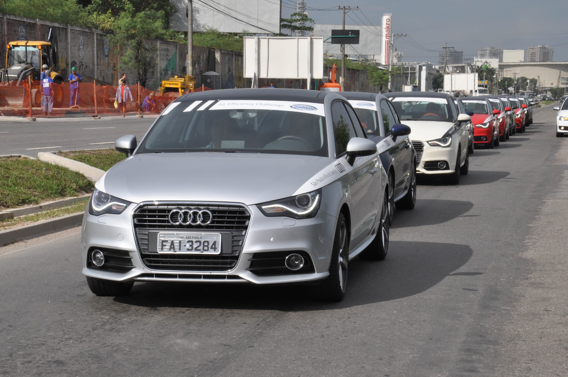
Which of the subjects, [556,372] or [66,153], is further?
[66,153]

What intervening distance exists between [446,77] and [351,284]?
58.7 m

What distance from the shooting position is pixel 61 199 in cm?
1100

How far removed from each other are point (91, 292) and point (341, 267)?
199 cm

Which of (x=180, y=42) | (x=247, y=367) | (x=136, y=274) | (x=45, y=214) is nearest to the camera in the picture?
(x=247, y=367)

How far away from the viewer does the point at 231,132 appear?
6613mm

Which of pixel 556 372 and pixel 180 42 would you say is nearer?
pixel 556 372

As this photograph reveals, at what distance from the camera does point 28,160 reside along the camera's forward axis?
12.4 metres

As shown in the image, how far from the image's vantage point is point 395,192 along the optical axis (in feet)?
34.7

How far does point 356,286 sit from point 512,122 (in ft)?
96.5

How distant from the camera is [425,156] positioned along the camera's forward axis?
14.7 meters

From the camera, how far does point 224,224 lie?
5.34 m

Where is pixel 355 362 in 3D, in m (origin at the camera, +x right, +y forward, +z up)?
(0.41, 4.65, -1.00)

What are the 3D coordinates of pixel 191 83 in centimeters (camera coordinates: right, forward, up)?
(-539, 4694, 608)

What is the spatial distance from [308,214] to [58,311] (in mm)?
1934

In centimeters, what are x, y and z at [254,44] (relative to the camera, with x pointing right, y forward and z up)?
(-108, 2984, 532)

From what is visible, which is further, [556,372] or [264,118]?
[264,118]

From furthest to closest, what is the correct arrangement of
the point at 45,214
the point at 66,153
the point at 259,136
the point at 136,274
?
the point at 66,153, the point at 45,214, the point at 259,136, the point at 136,274

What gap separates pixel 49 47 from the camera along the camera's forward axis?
40.4 metres

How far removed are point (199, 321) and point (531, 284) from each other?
3020 mm

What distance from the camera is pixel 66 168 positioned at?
489 inches

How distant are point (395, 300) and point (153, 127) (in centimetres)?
249

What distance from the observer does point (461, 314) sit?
5.82m
